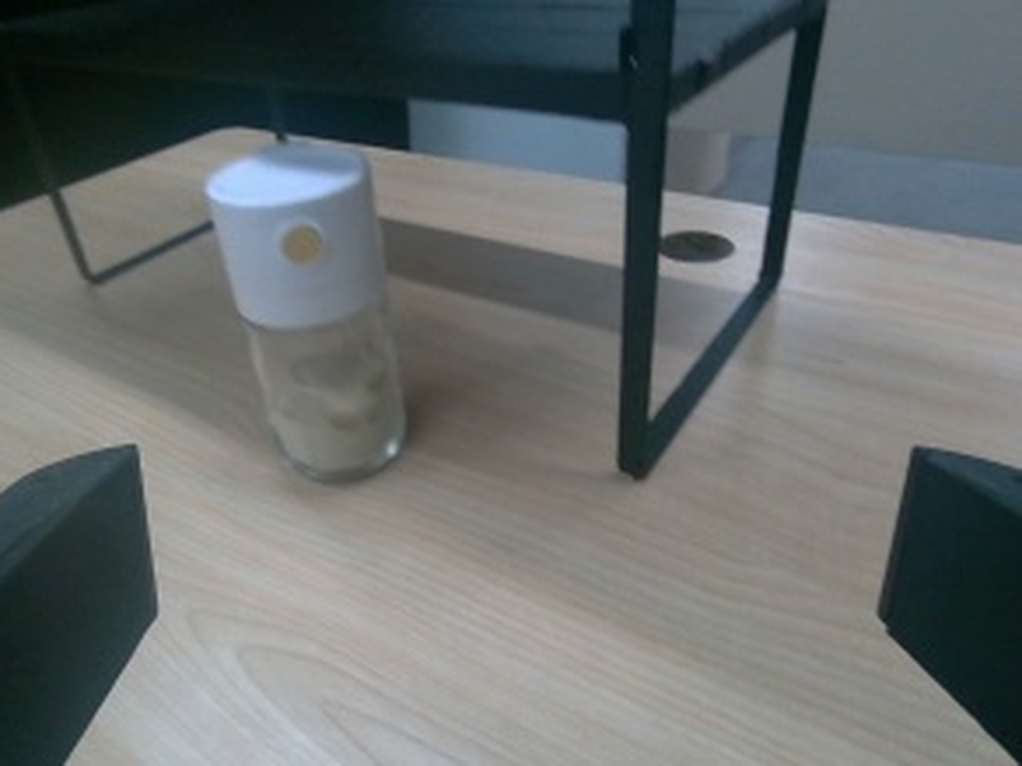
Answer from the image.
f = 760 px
What's the depth of the white cap at 313,313 in this frame, in centimeters?

Roughly 34 cm

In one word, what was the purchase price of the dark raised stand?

Unknown

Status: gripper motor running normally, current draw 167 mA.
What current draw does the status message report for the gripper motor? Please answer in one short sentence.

The reported current draw is 167 mA.

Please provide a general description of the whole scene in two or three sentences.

The photo shows a light wood-grain surface with a dark raised stand on thin legs. A clear item with a white top stands upright near the stand, and a dark round spot is visible on the surface farther back. Two dark gripper fingers appear at the left and right edges of the view.

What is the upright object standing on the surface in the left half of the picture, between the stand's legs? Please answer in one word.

Jar

